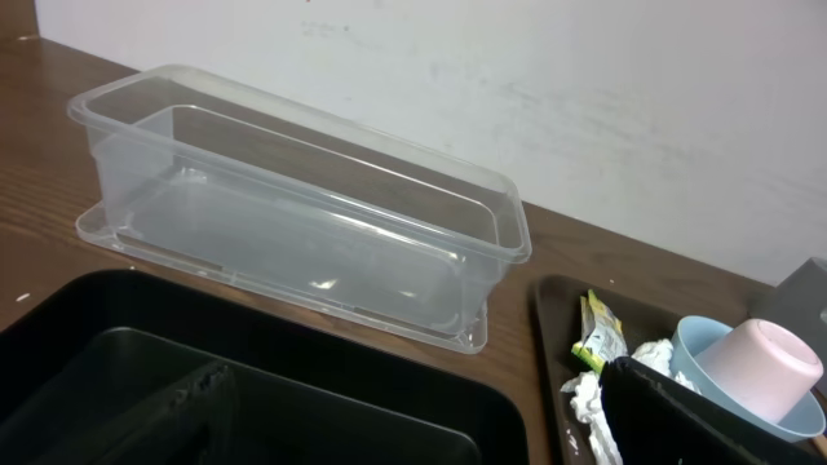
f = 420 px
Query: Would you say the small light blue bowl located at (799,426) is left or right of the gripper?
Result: right
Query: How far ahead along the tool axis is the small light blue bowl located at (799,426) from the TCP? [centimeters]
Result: 15.3
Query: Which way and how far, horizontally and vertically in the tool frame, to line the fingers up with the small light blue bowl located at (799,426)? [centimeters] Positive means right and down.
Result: [29.5, 20.3]
